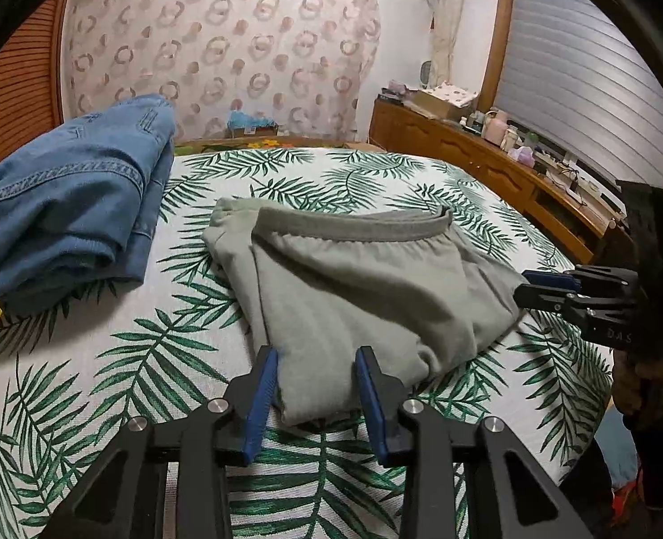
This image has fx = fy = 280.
How far does the camera sit from point (120, 153)?
Answer:
12.6 centimetres.
Is point (411, 130) out past 300 centimetres from the camera? Yes or no?
Answer:
No.
Give me the depth of point (244, 442).
Answer:
6.0 centimetres.
Work out which of point (387, 227) and point (529, 168) is closer to the camera.
Answer:
Point (387, 227).
Point (357, 474) or point (527, 160), which one's closer?
Answer:
Point (357, 474).
